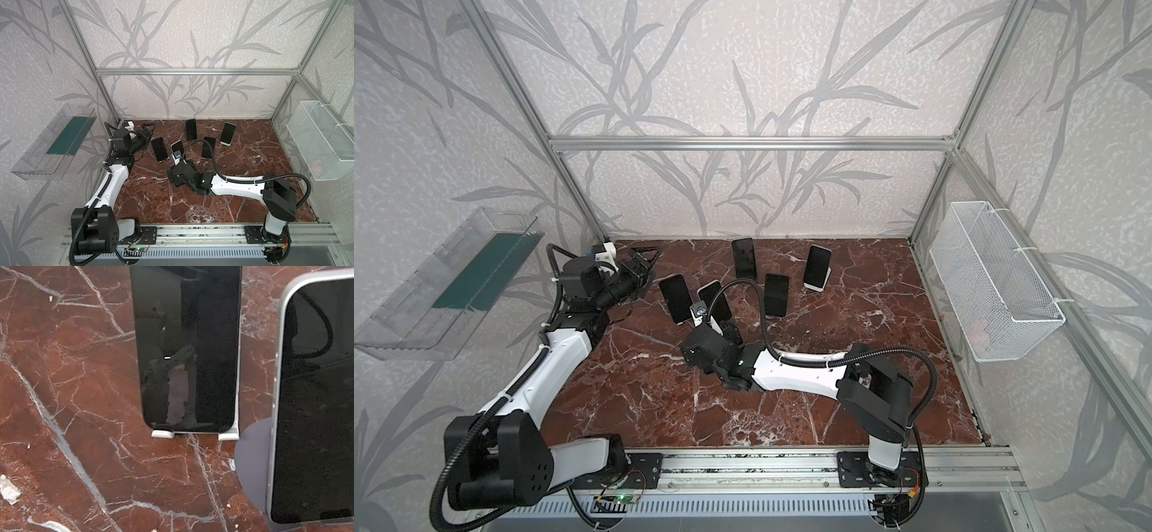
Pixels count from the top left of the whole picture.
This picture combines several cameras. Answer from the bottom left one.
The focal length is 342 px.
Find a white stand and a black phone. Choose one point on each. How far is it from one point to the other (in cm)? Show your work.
White stand: pixel (227, 434), depth: about 26.4 cm
Black phone: pixel (185, 313), depth: about 23.0 cm
Difference in the image plane: about 8.2 cm
Depth difference = 26.4 - 23.0 = 3.4 cm
Distance = sqrt(difference in the image plane^2 + depth difference^2) = sqrt(8.2^2 + 3.4^2) = 8.9 cm
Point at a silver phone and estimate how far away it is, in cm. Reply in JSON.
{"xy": [348, 397], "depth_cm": 16.9}
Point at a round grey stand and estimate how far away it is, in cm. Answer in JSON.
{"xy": [250, 454], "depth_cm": 27.9}
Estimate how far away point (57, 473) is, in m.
0.279
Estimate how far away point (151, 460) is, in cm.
28.1
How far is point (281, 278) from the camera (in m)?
0.390
